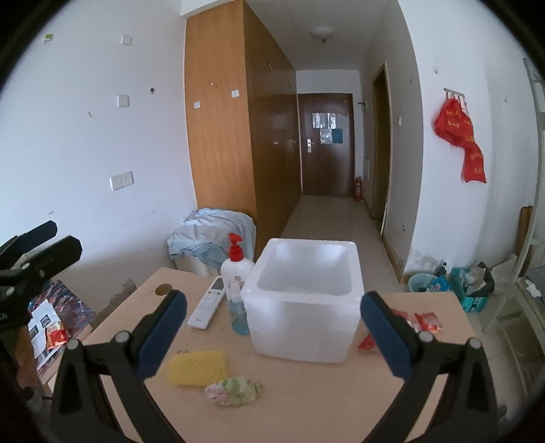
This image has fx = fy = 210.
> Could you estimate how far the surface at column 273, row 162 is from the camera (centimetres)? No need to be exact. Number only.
207
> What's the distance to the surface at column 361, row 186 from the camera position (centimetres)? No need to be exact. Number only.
350
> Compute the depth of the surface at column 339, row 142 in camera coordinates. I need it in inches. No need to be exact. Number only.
135
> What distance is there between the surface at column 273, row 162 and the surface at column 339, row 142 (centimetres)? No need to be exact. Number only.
203
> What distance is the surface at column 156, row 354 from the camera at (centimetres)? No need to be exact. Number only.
7
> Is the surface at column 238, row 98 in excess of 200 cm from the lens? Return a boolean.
False
